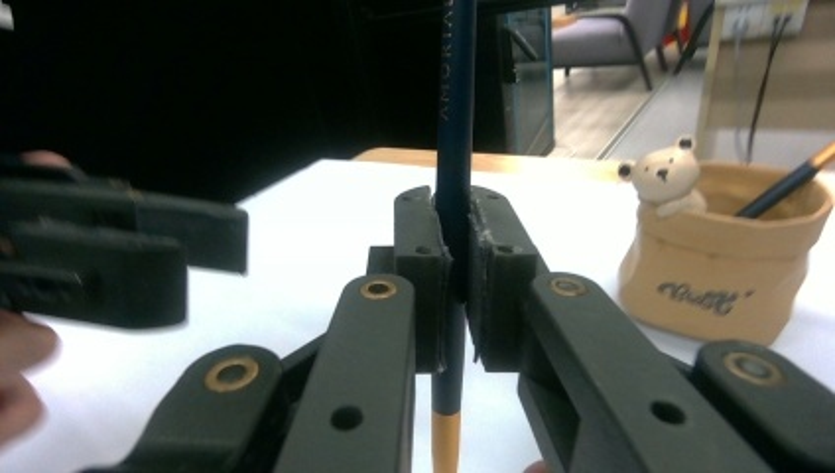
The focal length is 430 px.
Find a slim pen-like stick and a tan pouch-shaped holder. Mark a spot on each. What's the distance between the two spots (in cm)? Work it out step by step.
Slim pen-like stick: pixel (804, 172), depth ≈ 20.2 cm
Tan pouch-shaped holder: pixel (713, 265), depth ≈ 20.0 cm
Offset across the image ≈ 6.2 cm
Depth offset = 20.2 - 20.0 = 0.2 cm
Total distance = √(offset across the image² + depth offset²) = √(6.2² + 0.2²) = 6.2 cm
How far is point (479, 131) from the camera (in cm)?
153.0
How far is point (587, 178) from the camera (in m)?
0.454
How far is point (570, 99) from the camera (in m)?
3.111
